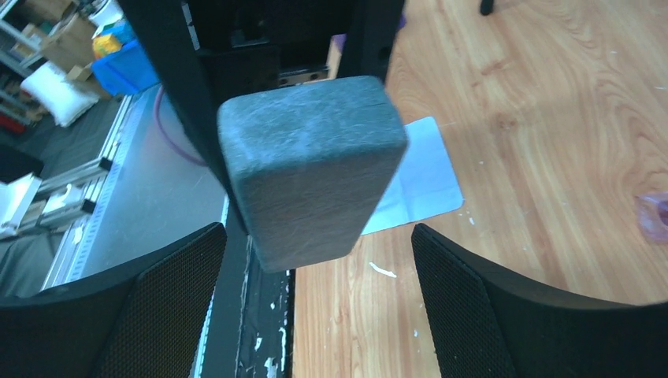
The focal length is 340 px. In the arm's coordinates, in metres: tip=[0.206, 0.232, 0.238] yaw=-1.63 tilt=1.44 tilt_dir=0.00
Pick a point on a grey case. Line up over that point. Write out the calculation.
Grey case: pixel (313, 141)
Spot straight below the gripper: (317, 231)
Error right in the image ≈ 0.021 m
Error up in the image ≈ 0.008 m
Image right, in the arm's axes = (cos(yaw), sin(yaw)) = (cos(-1.63), sin(-1.63)) = (-0.059, -0.998)
Image up, in the arm's axes = (-sin(yaw), cos(yaw)) = (0.998, -0.059)
Move = error right × image right + error up × image up = 0.021 × (-0.059, -0.998) + 0.008 × (0.998, -0.059) = (0.007, -0.021) m
Target = tip + move = (0.206, 0.232) + (0.007, -0.021) = (0.213, 0.211) m
Length of the move = √(0.007² + (-0.021)²) = 0.022 m
Lined up to begin with (within 0.02 m)? 0.022 ≥ 0.02, so no
